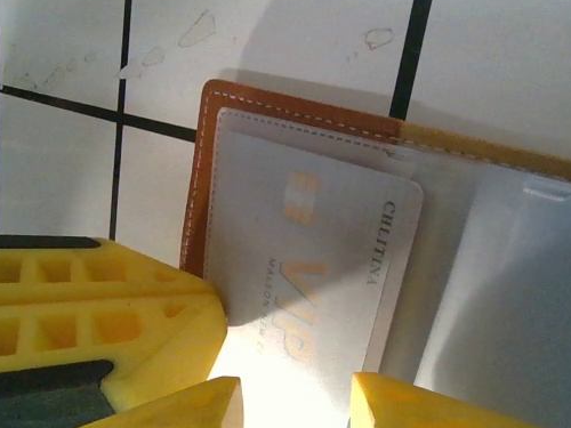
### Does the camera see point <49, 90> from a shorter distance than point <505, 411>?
nope

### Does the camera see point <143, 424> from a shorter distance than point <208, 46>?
yep

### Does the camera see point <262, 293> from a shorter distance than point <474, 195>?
nope

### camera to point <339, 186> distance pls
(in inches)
4.0

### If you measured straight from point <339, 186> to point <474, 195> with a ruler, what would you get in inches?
1.1

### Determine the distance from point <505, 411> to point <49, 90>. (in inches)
7.5

